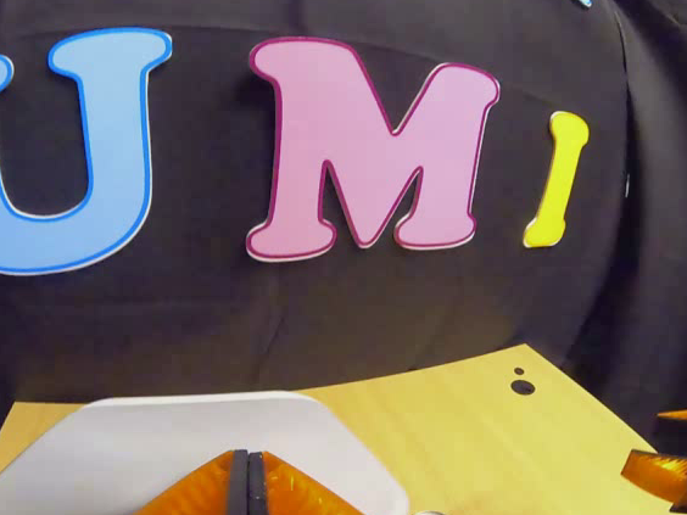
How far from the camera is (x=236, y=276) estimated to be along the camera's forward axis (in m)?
0.49

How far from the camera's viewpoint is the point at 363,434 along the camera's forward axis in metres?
0.59

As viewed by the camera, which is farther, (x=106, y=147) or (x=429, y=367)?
(x=429, y=367)

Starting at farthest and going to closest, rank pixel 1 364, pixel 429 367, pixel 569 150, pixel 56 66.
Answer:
pixel 429 367
pixel 569 150
pixel 1 364
pixel 56 66

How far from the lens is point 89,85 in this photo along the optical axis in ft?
0.99

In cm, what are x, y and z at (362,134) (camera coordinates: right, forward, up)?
(2.9, 45.5, 16.9)

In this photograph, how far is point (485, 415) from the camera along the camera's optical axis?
2.146 ft

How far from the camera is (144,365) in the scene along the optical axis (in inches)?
20.03

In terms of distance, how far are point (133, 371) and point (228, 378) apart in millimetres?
157

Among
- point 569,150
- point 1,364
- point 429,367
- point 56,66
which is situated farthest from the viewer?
point 429,367

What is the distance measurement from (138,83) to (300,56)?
0.588 ft

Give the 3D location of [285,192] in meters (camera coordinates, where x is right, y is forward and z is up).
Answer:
(-0.067, 0.456, 0.088)

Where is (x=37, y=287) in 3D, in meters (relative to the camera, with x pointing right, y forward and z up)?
(-0.377, 0.374, -0.040)

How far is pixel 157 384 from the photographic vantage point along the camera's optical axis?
0.54m

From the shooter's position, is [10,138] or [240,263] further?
[240,263]

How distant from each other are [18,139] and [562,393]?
1054 millimetres

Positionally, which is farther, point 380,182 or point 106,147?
point 380,182

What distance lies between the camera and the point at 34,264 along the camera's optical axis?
0.35 m

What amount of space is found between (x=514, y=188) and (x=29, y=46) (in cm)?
70.9

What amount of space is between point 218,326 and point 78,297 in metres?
0.20

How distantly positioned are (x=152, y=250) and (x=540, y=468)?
2.383 ft

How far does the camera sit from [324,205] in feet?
1.59

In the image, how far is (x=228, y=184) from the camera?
16.71 inches
